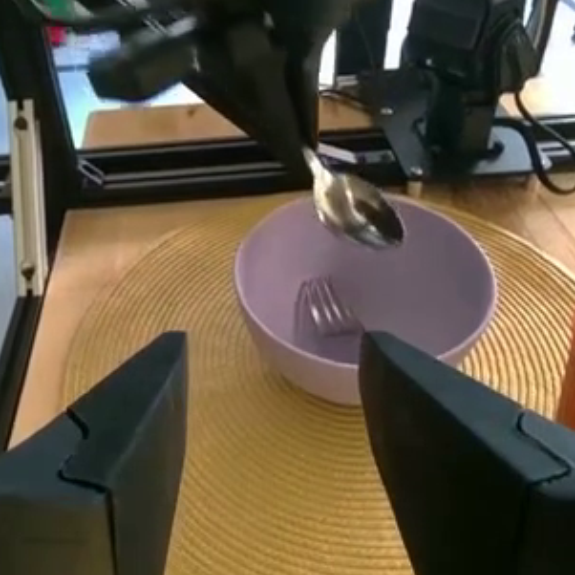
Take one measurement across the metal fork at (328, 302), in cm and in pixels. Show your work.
Physical size ≈ 4.0 cm
Endpoints: (328, 277), (328, 335)
Size in the image = 335 - 277 = 58 px
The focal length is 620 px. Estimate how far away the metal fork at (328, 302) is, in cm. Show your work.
Distance from the camera = focal length · physical size / size in the image = 620 · 4.0 / 58 = 42.8 cm
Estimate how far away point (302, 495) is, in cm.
33.1
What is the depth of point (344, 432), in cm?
36.0
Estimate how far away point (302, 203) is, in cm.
40.6
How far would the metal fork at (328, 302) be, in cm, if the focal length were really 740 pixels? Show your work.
Distance from the camera = focal length · physical size / size in the image = 740 · 4.0 / 58 = 51.0 cm
